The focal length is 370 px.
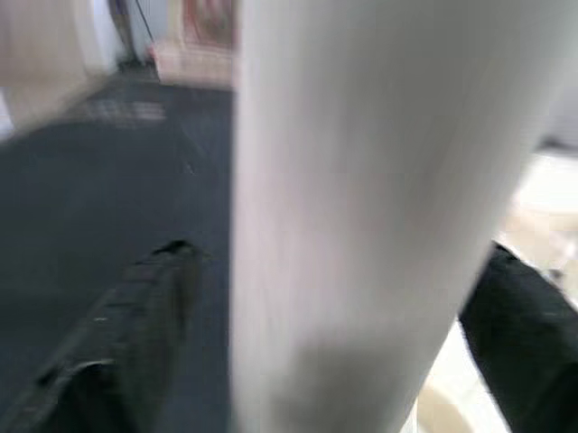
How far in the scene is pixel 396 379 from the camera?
0.239ft

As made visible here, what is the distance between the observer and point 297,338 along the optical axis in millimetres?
68

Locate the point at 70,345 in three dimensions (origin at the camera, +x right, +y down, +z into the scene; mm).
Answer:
(-37, 22, 61)

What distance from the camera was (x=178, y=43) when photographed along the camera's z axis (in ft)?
3.20

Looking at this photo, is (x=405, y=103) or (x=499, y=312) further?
(x=499, y=312)

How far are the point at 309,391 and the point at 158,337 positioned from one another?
32 millimetres

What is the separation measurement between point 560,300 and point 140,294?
0.264 feet

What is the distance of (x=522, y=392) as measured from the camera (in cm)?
6.9

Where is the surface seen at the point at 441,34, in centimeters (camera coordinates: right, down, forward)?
(1.7, -2.0, 4.2)

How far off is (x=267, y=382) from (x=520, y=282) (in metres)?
0.06

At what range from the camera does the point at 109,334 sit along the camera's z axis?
0.205ft

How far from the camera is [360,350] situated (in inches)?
2.59

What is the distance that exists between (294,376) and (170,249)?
0.04 metres

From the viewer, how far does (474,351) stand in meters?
0.08

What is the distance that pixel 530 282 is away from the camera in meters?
0.07

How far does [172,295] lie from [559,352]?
0.07 m

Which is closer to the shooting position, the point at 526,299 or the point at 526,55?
the point at 526,55

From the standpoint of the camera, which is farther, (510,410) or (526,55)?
(510,410)

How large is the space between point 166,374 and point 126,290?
0.02 metres

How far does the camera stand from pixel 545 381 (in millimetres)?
64

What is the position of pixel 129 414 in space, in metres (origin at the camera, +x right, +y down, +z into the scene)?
(-0.028, 0.035, 0.064)
